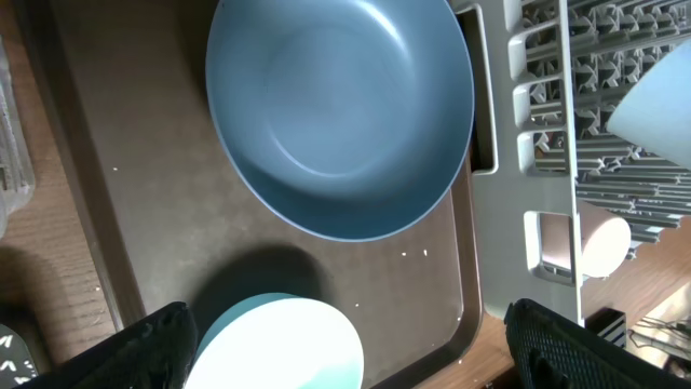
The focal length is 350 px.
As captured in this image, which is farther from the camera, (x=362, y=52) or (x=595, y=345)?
(x=362, y=52)

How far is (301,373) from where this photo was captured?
27.5 cm

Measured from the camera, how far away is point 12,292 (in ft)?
0.63

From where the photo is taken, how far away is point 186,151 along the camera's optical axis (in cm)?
22.7

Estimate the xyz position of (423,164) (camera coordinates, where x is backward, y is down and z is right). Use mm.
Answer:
(-292, -25, 63)

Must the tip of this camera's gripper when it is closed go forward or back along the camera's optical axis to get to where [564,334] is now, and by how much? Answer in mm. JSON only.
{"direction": "back", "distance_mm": 25}

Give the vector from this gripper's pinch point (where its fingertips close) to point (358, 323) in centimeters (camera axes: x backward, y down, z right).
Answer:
(-20.9, 7.8, 1.0)

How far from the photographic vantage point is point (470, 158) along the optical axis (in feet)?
1.15

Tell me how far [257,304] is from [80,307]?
0.340ft

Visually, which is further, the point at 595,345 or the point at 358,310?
the point at 358,310

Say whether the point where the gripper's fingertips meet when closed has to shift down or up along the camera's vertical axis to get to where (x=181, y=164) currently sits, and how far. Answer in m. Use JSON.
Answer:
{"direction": "up", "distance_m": 0.053}

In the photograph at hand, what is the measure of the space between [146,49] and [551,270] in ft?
1.18

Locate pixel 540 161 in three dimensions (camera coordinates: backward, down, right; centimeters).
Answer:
(-29.8, -2.9, 16.4)

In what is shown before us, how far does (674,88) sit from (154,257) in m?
0.35

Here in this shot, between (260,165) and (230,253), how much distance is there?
65 millimetres

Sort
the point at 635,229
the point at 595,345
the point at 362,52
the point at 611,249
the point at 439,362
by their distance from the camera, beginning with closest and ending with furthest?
the point at 595,345, the point at 362,52, the point at 611,249, the point at 439,362, the point at 635,229

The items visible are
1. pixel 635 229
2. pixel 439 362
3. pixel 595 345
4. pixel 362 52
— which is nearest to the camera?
pixel 595 345

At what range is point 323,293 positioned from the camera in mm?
285

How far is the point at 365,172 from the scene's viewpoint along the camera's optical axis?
11.43 inches

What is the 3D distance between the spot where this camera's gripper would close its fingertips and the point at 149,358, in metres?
0.05

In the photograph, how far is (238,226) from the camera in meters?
0.25

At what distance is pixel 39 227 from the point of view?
195mm

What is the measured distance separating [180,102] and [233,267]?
0.381 feet

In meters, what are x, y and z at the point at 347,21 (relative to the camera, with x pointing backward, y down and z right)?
(-0.270, -0.134, -0.001)

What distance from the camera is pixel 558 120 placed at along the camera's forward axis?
0.28m

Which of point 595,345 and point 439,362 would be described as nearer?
point 595,345

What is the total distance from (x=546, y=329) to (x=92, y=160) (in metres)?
0.24
